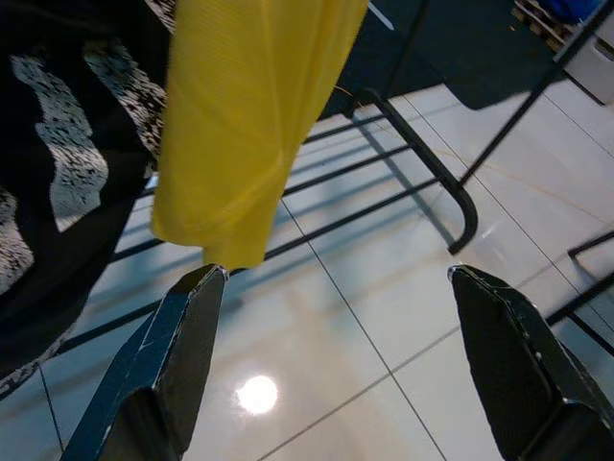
**Question:** I want to know how far the point at (129, 399) is from the camera. Use millimetres.
**Answer:** 64 mm

**Question:** Camera distance of the point at (200, 272) (millimetres)?
**Answer:** 101 mm

**Question:** What's the camera depth reading for the point at (362, 152) (millimetres)?
**Answer:** 1045 mm

**Question:** How much more distant than the point at (526, 301) is the point at (238, 417) (millimetres)?
**Answer:** 582 mm

**Question:** What's the camera's distance to the point at (251, 401) (millimetres)?
**Answer:** 686 mm

